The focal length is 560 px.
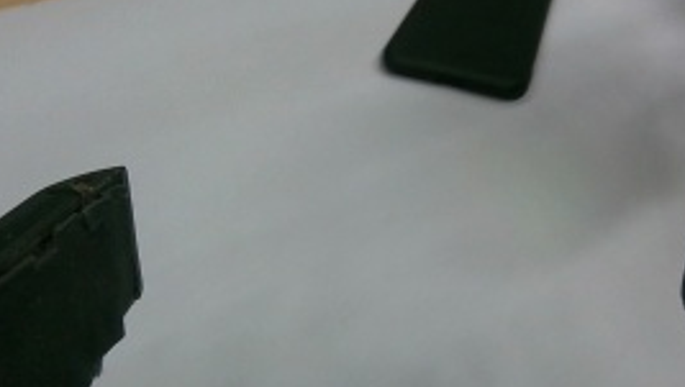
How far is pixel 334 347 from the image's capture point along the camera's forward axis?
185 millimetres

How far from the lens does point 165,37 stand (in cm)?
31.9

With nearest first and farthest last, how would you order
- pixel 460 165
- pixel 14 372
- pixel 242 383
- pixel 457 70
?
pixel 14 372, pixel 242 383, pixel 460 165, pixel 457 70

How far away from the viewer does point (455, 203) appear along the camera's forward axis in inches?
9.01

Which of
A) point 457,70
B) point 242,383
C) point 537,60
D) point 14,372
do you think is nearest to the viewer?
point 14,372

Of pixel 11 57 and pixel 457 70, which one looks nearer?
pixel 457 70

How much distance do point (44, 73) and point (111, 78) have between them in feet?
0.12

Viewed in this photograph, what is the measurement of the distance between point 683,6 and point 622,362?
0.27 meters

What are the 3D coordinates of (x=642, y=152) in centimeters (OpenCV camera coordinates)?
(13.8, -1.9, 25.0)

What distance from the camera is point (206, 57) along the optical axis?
305mm

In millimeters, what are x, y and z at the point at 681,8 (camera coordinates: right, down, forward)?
(216, -118, 343)

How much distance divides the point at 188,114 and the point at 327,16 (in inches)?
4.48

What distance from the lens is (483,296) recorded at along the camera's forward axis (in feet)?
0.65

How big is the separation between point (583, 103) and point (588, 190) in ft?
0.21

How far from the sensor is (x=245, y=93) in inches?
11.08

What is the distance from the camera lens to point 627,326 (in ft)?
0.62

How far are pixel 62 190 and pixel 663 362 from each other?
18.4 cm

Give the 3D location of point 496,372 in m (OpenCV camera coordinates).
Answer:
(0.049, 0.057, 0.178)

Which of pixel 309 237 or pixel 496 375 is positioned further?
pixel 309 237

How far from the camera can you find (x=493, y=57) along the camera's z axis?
286mm

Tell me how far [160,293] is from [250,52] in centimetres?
15.7

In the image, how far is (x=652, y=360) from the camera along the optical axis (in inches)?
7.10

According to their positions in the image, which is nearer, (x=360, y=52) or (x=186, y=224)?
(x=186, y=224)
